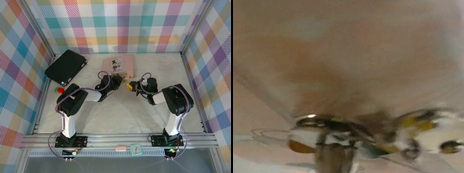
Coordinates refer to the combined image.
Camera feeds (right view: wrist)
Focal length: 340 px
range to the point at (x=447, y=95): 60 millimeters
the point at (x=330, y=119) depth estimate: 67 millimeters
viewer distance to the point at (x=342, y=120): 68 millimeters
